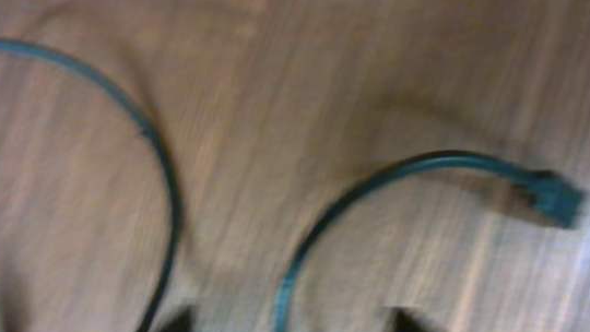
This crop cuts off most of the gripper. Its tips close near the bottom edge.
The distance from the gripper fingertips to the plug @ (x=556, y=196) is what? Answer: 0.107 meters
